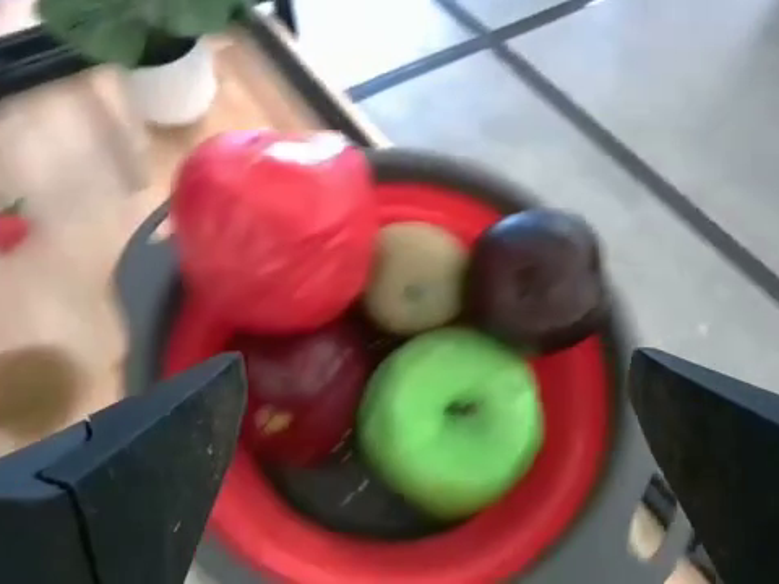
wrist view, fingers at the green apple at [450, 411], up or down?
down
bowl visible? Yes or no?
yes
